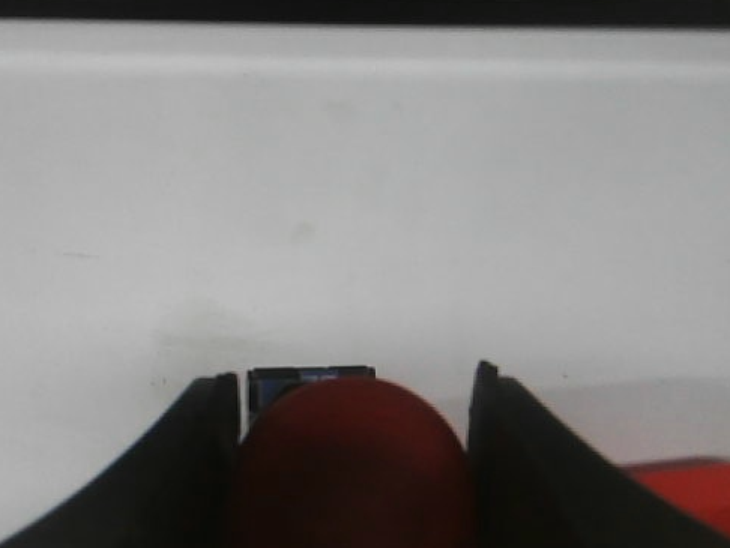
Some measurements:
Q: Does point (343, 344) lie farther from the camera than point (472, 467)? True or false?
A: True
Q: What distance is point (663, 523) from the camera at, in centimeters?
A: 7.7 cm
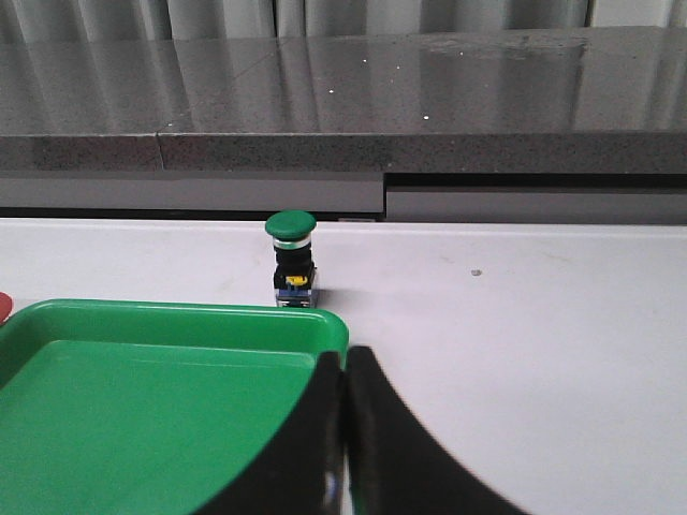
Q: Does point (676, 208) lie farther from the camera than point (310, 433)? True or false?
A: True
Q: What distance is point (62, 259) from the camera at, in centimeters?
A: 52.0 cm
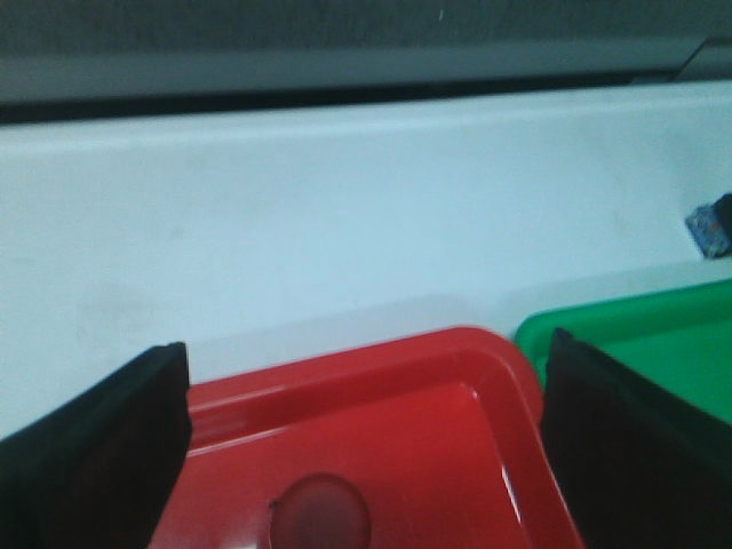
Q: Does point (658, 420) lie farther from the camera than point (348, 364)? True or false?
A: False
Q: What distance is point (334, 98) from the camera at, in centimeters?
A: 41.8 cm
